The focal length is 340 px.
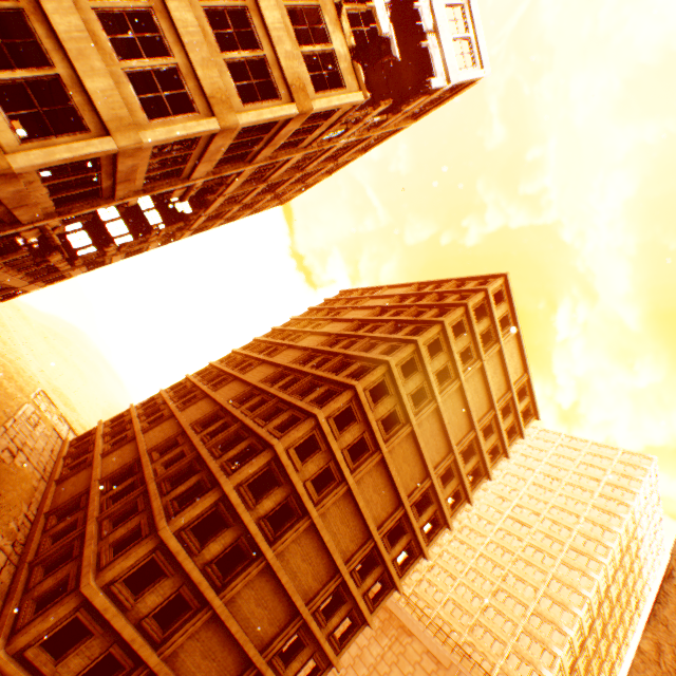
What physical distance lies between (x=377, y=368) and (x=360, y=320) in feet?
37.6

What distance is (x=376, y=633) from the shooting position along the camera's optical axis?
44.2 metres

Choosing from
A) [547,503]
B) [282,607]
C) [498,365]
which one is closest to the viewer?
[282,607]

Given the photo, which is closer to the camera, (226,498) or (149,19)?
(149,19)

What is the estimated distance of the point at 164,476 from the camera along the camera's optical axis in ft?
64.6

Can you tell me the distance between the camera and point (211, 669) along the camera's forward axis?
56.2 ft

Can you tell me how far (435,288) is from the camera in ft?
115

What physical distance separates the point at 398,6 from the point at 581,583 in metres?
68.7

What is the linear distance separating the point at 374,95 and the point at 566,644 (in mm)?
65417

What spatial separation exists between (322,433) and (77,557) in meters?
13.1

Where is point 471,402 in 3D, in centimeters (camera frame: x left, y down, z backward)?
(-1112, 541, -2814)

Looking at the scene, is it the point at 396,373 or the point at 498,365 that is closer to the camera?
the point at 396,373

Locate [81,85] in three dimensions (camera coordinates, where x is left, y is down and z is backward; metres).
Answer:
(6.52, -6.44, -8.61)

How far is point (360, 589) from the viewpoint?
22453mm

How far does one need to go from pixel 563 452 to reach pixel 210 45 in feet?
275

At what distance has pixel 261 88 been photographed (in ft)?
43.1

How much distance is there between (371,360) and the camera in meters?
23.8

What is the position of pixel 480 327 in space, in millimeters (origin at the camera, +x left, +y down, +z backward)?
(-11854, -837, -28203)

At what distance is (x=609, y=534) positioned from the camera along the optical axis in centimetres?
5288

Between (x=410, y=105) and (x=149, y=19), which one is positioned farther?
(x=410, y=105)

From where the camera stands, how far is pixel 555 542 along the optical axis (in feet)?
180

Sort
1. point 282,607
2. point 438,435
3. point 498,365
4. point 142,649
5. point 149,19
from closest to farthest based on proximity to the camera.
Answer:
1. point 149,19
2. point 142,649
3. point 282,607
4. point 438,435
5. point 498,365

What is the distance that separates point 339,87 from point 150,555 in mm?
21899
